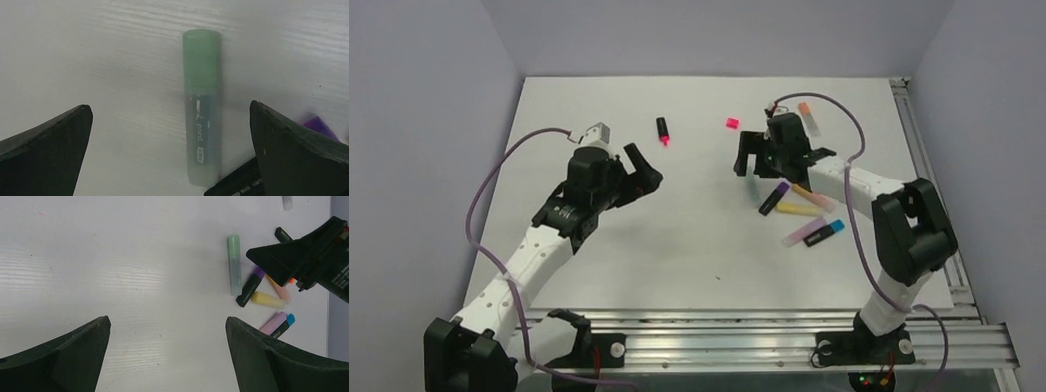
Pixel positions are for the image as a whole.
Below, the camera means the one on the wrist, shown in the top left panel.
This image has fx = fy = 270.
Question: So how far away from us is the pale green highlighter at pixel (202, 135) in this picture? Give it in centimeters. Round it. Just the number.
Answer: 20

Question: Please say if the pale green highlighter at pixel (202, 135) is on the left or right of the tool.
Answer: right

Question: how far in front of the tool tip is the green cap at pixel (200, 62), along the approach
Give it in centimeters. Round it. Just the number.
Answer: 5

Question: What's the horizontal offset of the green cap at pixel (200, 62) from the tool tip in this view? Give it in centimeters. Round it.
Answer: right: 2

